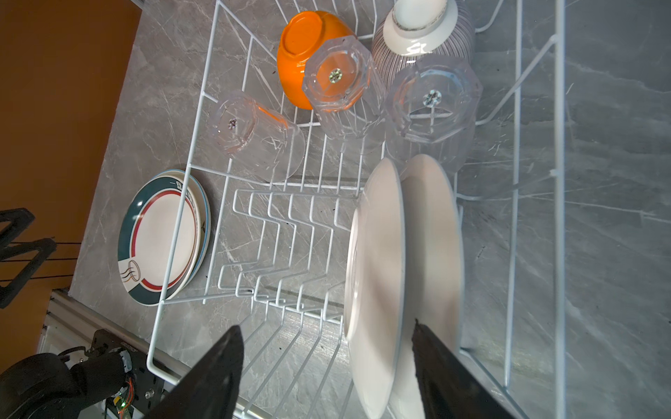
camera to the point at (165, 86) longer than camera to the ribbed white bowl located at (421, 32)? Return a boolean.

True

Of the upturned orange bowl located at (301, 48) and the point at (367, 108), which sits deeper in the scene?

Looks like the upturned orange bowl located at (301, 48).

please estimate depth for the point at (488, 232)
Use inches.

9.7 inches, roughly.

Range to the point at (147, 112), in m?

Close to 0.512 meters.

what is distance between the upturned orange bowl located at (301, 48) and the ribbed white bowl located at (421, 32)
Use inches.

Around 5.2 inches, point to point.

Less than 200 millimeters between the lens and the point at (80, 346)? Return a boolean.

False

